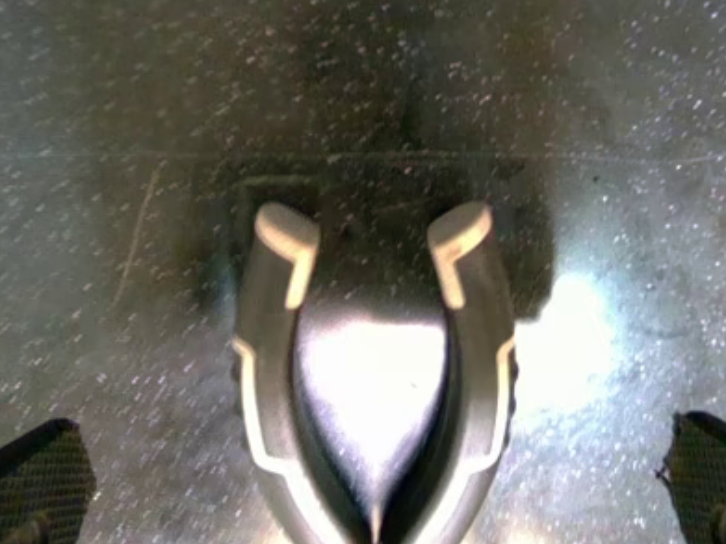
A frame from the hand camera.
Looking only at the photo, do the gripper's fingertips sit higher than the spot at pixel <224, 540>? Yes.
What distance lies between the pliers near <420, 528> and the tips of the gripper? 4 centimeters.
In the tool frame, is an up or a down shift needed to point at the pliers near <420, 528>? Down.
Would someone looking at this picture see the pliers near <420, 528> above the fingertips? No.
